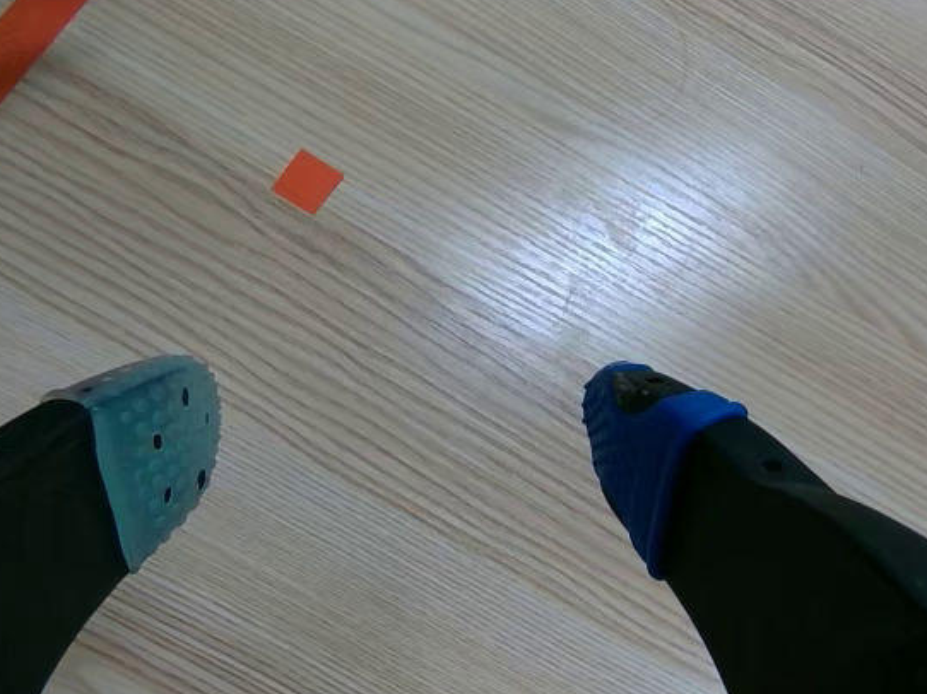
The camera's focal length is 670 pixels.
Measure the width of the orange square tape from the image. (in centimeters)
1.9 cm

